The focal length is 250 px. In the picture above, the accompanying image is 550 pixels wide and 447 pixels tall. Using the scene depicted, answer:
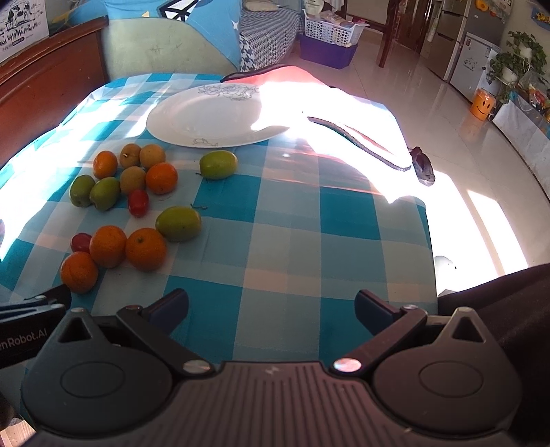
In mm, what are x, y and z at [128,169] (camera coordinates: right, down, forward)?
(-137, -59, 214)

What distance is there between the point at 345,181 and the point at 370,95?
136.3cm

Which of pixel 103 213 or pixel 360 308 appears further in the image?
pixel 103 213

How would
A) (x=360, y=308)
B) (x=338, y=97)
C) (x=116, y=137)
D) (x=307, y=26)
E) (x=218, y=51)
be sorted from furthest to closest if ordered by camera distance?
(x=307, y=26) → (x=218, y=51) → (x=338, y=97) → (x=116, y=137) → (x=360, y=308)

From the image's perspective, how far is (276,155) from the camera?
0.896 feet

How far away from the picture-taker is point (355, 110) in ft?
1.038

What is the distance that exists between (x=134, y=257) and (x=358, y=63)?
7.395 feet

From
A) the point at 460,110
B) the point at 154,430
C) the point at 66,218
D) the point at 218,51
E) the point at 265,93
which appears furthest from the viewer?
the point at 460,110

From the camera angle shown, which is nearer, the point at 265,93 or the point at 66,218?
the point at 66,218

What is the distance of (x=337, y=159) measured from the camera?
28.1 cm

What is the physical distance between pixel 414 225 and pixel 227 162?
195 mm

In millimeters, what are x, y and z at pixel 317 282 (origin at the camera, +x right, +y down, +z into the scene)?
(35, 39, 189)

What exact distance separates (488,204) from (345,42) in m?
1.327

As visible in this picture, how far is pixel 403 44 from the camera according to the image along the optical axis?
3.047 m

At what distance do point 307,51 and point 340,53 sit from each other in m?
0.250

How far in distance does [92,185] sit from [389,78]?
2129 millimetres

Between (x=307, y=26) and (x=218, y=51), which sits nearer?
(x=218, y=51)

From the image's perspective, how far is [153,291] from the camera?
0.171m

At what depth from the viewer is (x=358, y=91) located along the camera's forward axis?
4.223ft

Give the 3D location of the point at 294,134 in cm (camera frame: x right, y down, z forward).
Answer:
(2.8, -12.1, 30.4)

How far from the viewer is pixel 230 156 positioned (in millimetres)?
230

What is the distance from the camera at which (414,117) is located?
1.200m

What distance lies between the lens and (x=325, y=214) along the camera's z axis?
22.8 centimetres
